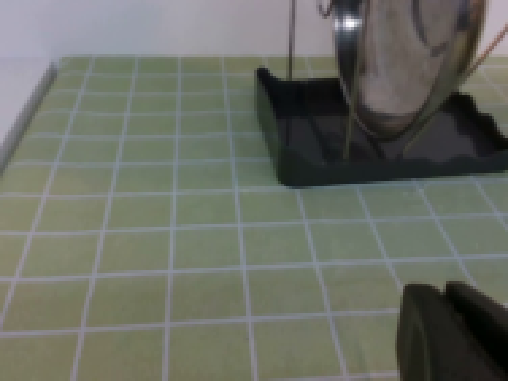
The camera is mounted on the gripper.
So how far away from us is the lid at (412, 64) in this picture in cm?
36.1 centimeters

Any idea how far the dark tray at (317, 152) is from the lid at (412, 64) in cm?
10.8 centimeters

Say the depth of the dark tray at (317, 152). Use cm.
42.7 centimeters

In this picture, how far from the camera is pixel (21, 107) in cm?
46.6 centimeters

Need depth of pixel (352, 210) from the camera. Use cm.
36.5 centimeters

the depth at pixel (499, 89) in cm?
51.8 centimeters

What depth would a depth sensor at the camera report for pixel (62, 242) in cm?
33.5 centimeters

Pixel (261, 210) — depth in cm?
36.2 centimeters

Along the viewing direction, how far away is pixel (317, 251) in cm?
33.2 centimeters

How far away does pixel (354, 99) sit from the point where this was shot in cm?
39.7 centimeters

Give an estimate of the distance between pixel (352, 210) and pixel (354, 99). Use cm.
9.7 centimeters

